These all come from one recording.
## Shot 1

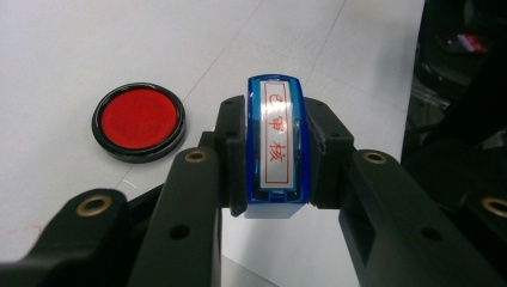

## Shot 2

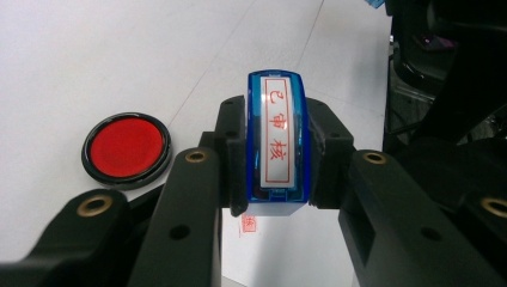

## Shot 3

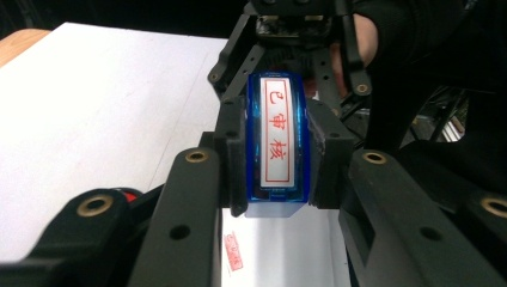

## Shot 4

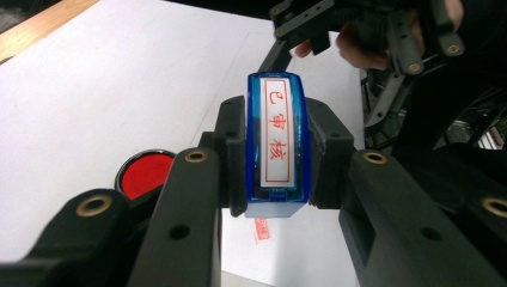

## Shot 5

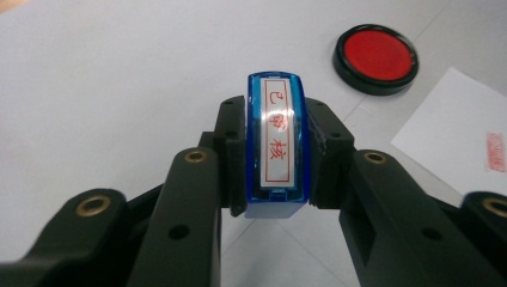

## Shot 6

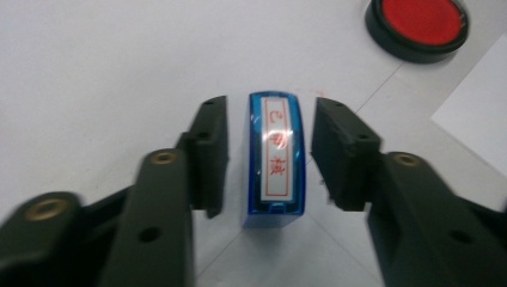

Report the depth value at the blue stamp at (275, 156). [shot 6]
3.4 inches
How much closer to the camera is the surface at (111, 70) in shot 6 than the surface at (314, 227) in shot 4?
3.2 inches
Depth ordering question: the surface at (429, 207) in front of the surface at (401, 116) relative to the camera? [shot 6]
yes
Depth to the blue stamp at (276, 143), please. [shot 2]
3.7 inches
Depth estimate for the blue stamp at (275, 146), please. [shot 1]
3.8 inches
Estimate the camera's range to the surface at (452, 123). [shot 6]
6.4 inches
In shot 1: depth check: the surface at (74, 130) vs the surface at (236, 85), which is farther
the surface at (236, 85)
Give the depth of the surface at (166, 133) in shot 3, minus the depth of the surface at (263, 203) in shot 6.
9.4 inches
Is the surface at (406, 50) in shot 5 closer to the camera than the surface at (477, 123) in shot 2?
yes
